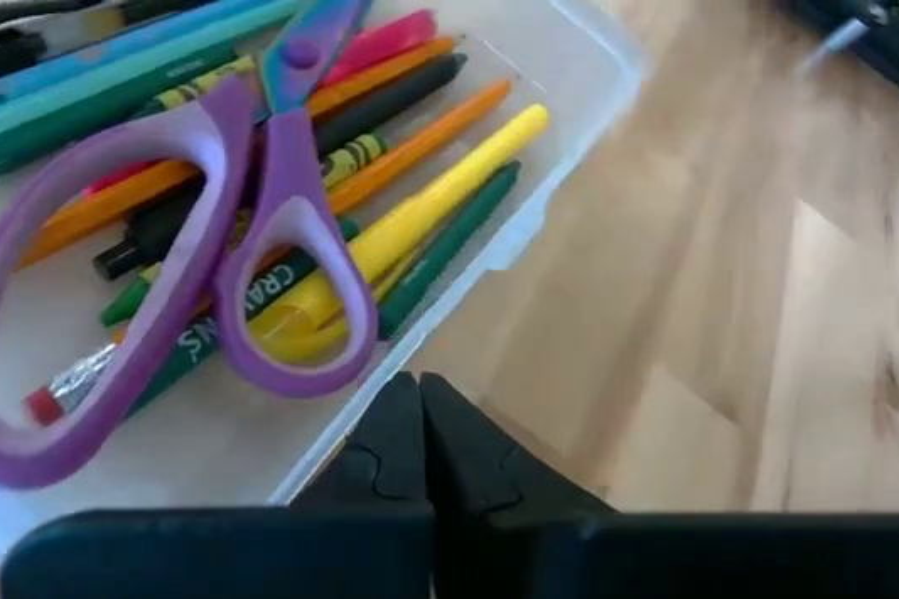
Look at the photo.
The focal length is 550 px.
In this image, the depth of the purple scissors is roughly 0.123 m.
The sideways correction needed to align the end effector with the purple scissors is 0.050 m to the left.
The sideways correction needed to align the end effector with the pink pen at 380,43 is 0.009 m to the left.
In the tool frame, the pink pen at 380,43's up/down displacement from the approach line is 0.076 m up.
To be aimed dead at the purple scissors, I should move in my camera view up.
